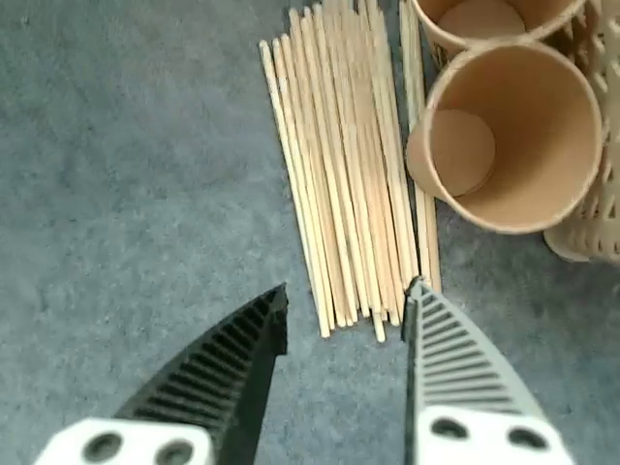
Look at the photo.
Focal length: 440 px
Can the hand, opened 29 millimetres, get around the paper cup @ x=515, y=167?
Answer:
No.
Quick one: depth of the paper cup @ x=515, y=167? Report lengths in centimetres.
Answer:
23.6 centimetres.
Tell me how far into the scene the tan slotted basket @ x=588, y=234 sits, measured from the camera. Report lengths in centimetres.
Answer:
20.5 centimetres.
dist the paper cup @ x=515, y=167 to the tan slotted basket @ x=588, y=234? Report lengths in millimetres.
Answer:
51 millimetres.
